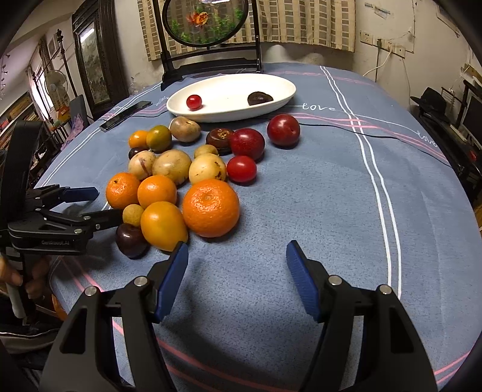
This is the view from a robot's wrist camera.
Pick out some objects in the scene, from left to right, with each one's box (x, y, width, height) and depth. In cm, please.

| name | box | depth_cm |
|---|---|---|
| black smartphone | [99, 101, 53, 31] | 38.5 |
| dark purple fruit | [115, 223, 34, 36] | 13.0 |
| yellow-orange tomato | [128, 130, 20, 18] | 24.2 |
| yellow-orange tomato | [140, 201, 48, 50] | 12.7 |
| brown potato | [152, 150, 40, 36] | 17.9 |
| white oval plate | [167, 73, 129, 49] | 35.2 |
| brown potato | [169, 116, 32, 26] | 23.2 |
| red cherry tomato | [186, 95, 16, 15] | 31.0 |
| dark purple fruit | [206, 128, 27, 27] | 21.8 |
| red cherry tomato | [227, 155, 30, 28] | 17.5 |
| dark purple fruit | [247, 91, 27, 15] | 27.8 |

